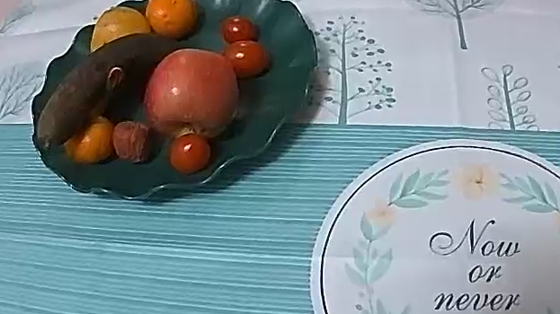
What's the actual width across the red apple?
a. 0.015 m b. 0.064 m c. 0.030 m
Answer: b. 0.064 m
Report the depth value at the red apple.
a. 0.527 m b. 0.357 m
Answer: b. 0.357 m
